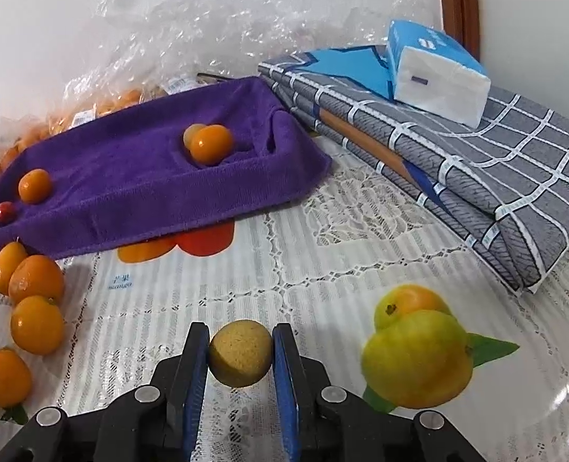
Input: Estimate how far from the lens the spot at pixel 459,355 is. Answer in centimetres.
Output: 12.3
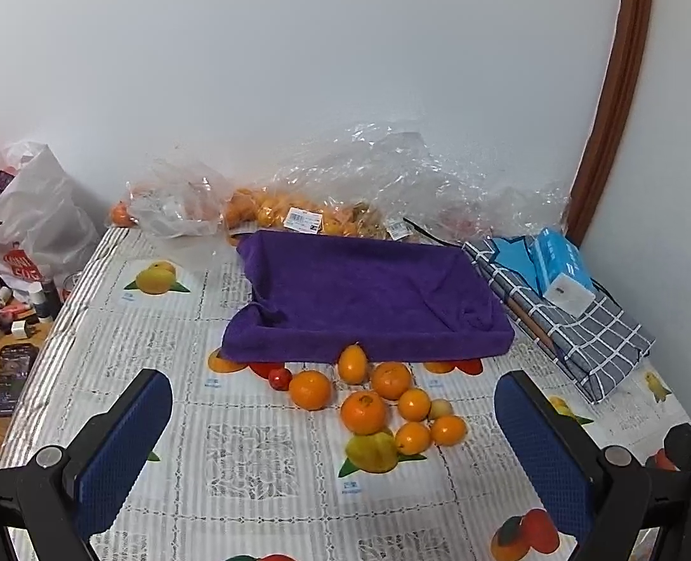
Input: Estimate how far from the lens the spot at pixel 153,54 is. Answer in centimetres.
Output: 51.3
